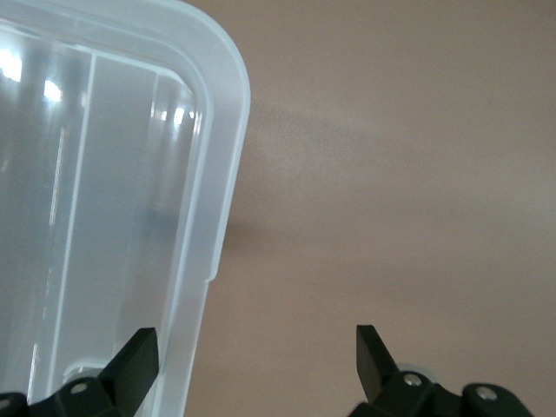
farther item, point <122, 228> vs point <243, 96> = point <122, 228>
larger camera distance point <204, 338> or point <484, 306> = point <484, 306>
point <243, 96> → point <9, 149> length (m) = 0.117
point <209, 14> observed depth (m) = 0.290
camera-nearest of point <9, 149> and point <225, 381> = point <9, 149>
